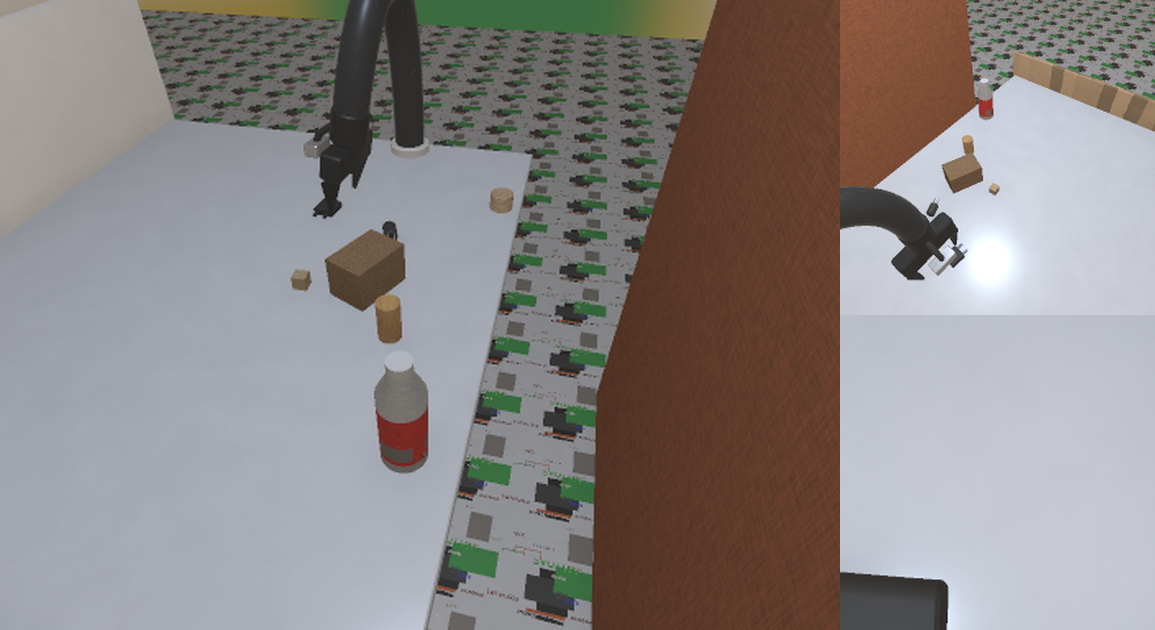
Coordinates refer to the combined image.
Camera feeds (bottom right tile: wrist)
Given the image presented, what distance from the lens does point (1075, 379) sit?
11.1 cm

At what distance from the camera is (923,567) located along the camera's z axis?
0.097 m

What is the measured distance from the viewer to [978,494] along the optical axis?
4.01 inches

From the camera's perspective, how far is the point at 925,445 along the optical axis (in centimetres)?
10.6

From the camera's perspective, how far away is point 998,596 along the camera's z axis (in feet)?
0.309

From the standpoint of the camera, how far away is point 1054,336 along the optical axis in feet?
0.380

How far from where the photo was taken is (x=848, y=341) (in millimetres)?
119

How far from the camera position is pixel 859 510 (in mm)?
102

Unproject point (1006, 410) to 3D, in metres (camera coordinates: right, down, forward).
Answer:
(0.003, -0.020, 0.108)

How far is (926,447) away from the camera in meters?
0.106
